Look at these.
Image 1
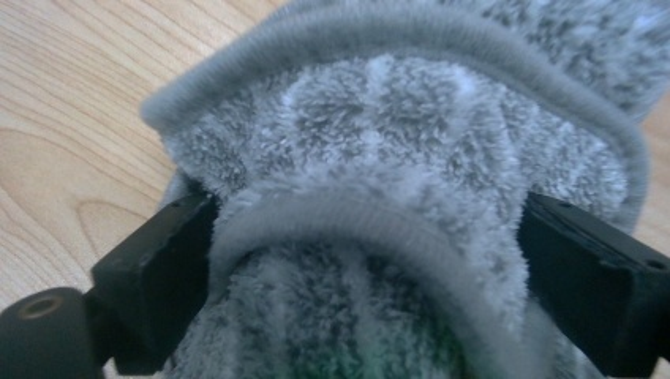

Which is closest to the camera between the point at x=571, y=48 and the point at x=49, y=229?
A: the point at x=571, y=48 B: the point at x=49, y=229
A
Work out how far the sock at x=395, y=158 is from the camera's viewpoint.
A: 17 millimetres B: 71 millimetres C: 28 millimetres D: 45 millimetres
B
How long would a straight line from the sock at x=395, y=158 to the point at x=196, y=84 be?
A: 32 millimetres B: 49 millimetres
B
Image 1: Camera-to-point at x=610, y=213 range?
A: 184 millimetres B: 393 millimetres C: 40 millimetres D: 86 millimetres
D
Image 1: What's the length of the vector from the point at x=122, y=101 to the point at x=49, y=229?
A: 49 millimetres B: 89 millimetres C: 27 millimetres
A
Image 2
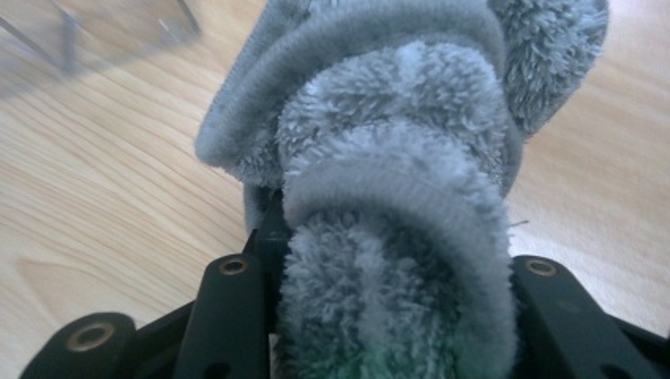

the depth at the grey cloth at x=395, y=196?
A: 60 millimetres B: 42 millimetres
A
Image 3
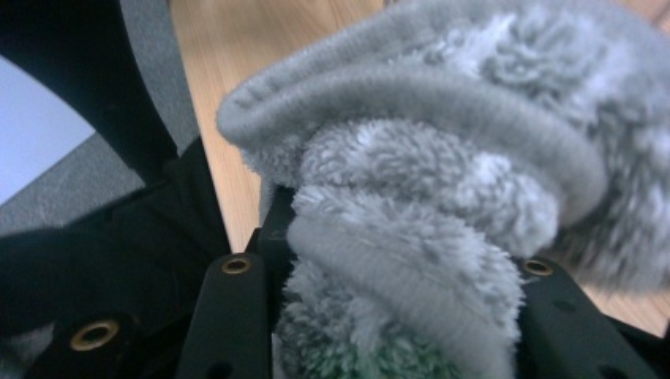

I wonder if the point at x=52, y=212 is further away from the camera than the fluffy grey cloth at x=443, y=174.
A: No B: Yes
B
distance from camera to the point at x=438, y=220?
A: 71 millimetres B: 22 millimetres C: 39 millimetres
A
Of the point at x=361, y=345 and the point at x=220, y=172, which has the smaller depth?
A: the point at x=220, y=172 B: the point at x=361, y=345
B
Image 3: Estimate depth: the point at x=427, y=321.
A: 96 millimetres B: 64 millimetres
B
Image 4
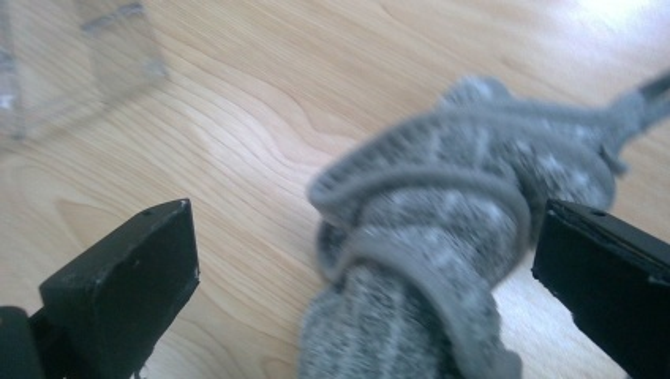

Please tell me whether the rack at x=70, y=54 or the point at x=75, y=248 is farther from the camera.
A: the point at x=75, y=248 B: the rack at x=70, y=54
B
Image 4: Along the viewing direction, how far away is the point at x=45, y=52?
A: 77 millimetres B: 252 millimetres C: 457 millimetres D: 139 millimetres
B
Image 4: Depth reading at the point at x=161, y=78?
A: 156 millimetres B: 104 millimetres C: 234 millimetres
C
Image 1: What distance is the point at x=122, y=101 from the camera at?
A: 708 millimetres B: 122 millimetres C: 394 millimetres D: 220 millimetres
B
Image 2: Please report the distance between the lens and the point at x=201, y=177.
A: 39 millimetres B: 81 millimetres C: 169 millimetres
C
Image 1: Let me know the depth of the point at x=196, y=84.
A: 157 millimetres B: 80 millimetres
B
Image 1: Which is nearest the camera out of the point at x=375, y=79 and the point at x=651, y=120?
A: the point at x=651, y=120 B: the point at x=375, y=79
B
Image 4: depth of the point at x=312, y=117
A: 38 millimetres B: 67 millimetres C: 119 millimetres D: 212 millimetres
D
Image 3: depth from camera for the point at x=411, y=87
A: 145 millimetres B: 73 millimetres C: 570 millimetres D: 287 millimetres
B
